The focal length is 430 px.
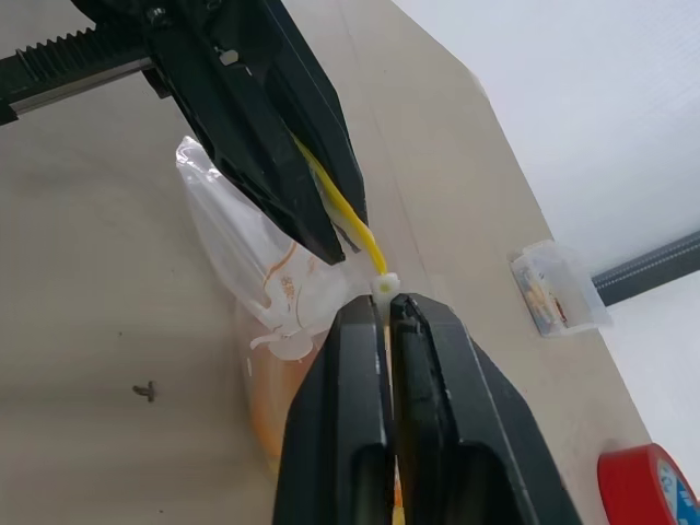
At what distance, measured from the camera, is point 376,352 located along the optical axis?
0.229ft

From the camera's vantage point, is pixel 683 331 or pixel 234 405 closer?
pixel 234 405

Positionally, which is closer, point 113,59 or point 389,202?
point 113,59

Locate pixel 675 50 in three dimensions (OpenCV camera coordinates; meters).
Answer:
(0.524, -0.336, 0.669)

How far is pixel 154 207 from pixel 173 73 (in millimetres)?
83

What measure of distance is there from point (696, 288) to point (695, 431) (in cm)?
22.3

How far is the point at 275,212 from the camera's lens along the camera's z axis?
12.0 centimetres

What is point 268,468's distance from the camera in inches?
6.52

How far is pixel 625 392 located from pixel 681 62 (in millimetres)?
531

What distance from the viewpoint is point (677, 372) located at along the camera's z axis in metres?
0.681

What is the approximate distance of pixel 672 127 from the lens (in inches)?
27.52

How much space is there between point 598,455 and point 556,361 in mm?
91

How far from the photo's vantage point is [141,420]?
5.57 inches

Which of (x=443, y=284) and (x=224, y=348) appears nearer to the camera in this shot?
(x=224, y=348)

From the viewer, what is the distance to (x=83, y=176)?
165 millimetres

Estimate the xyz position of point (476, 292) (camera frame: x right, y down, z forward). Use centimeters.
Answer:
(11.5, 2.5, 37.4)

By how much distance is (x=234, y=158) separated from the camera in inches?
4.38
